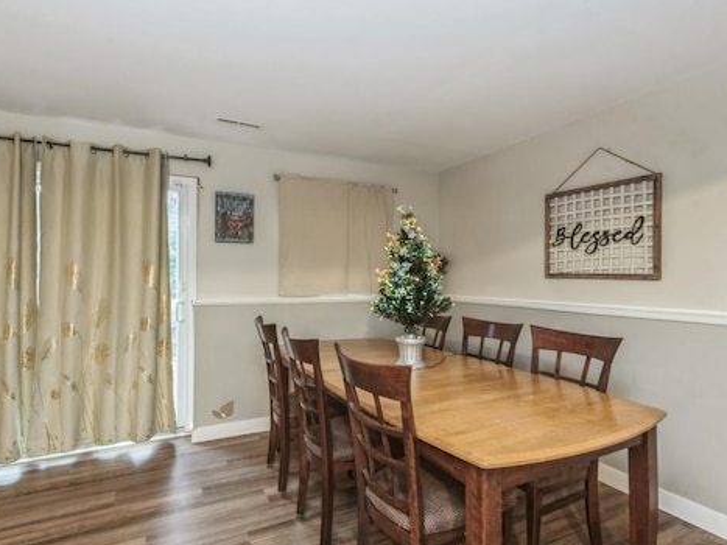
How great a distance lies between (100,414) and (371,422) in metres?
2.28

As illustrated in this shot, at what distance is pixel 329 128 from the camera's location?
2.95 m

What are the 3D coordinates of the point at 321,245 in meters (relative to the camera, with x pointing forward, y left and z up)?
(3.57, 0.37, 0.23)

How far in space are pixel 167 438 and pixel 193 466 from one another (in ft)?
1.76

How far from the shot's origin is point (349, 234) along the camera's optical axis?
3683 mm

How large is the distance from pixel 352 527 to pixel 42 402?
6.92 feet

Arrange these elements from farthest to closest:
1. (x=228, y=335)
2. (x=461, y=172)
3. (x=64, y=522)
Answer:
(x=461, y=172) → (x=228, y=335) → (x=64, y=522)

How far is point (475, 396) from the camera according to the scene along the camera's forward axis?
1.80 meters

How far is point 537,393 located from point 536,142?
6.61ft

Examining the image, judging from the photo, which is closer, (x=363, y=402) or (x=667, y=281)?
(x=363, y=402)

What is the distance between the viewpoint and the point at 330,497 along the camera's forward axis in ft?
6.00

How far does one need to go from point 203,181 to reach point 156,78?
3.44 feet

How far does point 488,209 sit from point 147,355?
2.89m

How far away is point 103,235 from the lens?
2.72 meters

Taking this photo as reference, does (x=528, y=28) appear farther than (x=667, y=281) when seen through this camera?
No

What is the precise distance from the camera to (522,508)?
92.6 inches

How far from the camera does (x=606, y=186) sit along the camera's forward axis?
2.65 meters

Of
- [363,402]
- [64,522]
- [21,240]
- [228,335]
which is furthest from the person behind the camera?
[228,335]

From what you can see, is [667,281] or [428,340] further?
[428,340]

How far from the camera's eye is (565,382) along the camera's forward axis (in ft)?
6.77

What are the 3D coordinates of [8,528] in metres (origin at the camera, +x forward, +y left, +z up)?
(1.97, 1.78, -1.28)

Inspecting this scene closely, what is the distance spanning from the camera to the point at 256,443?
3093 millimetres

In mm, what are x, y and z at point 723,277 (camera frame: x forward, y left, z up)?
(2147, -1754, -29)
